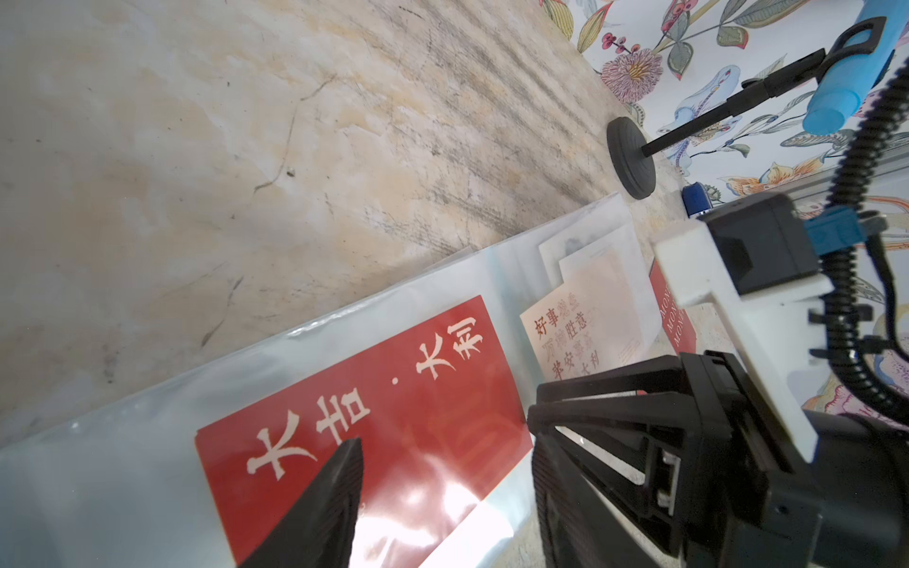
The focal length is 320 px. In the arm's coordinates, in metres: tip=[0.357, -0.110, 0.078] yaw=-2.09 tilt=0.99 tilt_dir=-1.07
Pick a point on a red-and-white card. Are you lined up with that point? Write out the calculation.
Red-and-white card: at (421, 395)
Spot straight below the gripper: (369, 437)
Error right in the image ≈ 0.025 m
Error up in the image ≈ 0.015 m
Image right, in the arm's axes = (cos(yaw), sin(yaw)) = (cos(-2.09), sin(-2.09)) = (-0.496, -0.868)
Image up, in the arm's axes = (-sin(yaw), cos(yaw)) = (0.868, -0.496)
Move = error right · image right + error up · image up = 0.025 · (-0.496, -0.868) + 0.015 · (0.868, -0.496) = (0.001, -0.029) m
Target = tip + move = (0.357, -0.110) + (0.001, -0.029) = (0.358, -0.139) m
Length of the move = √(0.001² + (-0.029)²) = 0.029 m
Lined up (within 0.02 m)? 0.029 ≥ 0.02, so no
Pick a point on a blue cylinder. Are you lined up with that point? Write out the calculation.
Blue cylinder: at (825, 107)
Spot straight below the gripper: (369, 437)
Error right in the image ≈ 0.308 m
Error up in the image ≈ 0.223 m
Image right, in the arm's axes = (cos(yaw), sin(yaw)) = (cos(-2.09), sin(-2.09)) = (-0.496, -0.868)
Image up, in the arm's axes = (-sin(yaw), cos(yaw)) = (0.868, -0.496)
Move = error right · image right + error up · image up = 0.308 · (-0.496, -0.868) + 0.223 · (0.868, -0.496) = (0.041, -0.378) m
Target = tip + move = (0.357, -0.110) + (0.041, -0.378) = (0.398, -0.488) m
Length of the move = √(0.041² + (-0.378)²) = 0.380 m
Lined up (within 0.02 m)? 0.380 ≥ 0.02, so no
